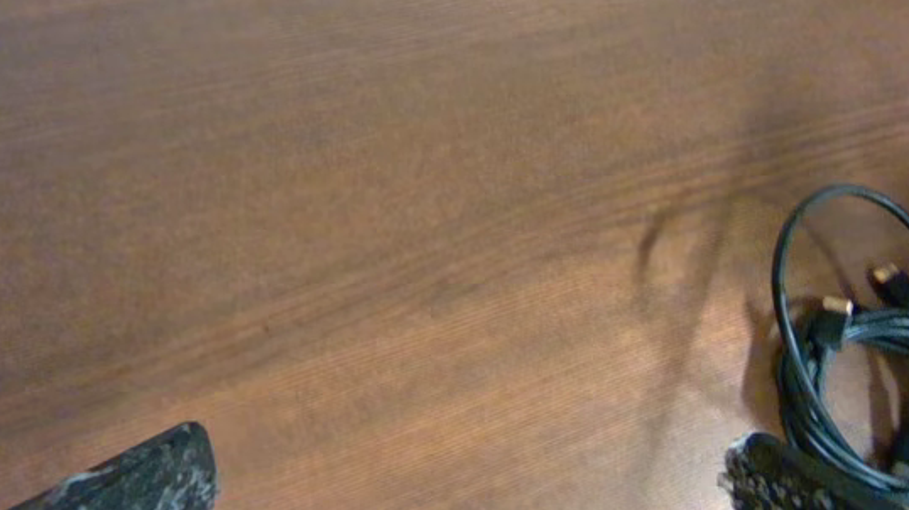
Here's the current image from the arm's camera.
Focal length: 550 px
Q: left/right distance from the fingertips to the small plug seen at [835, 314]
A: The off-center distance of the small plug seen at [835, 314] from the gripper centerline is 19.1cm right.
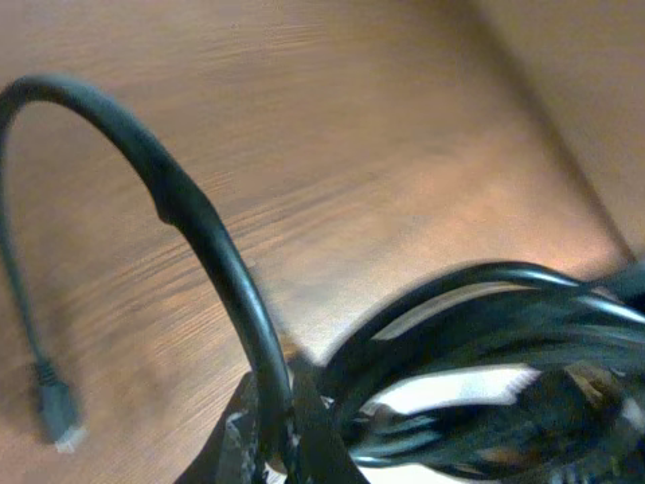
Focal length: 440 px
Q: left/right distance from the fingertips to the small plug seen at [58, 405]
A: The off-center distance of the small plug seen at [58, 405] from the gripper centerline is 12.3cm left.
